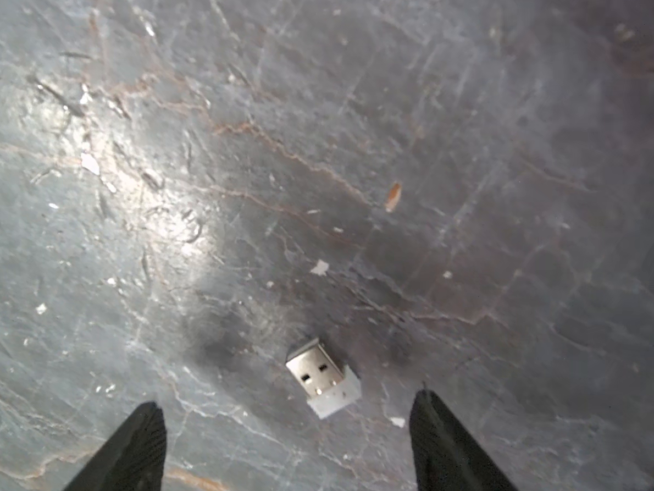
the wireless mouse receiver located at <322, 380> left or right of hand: Right
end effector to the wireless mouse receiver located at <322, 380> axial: 0.015 m
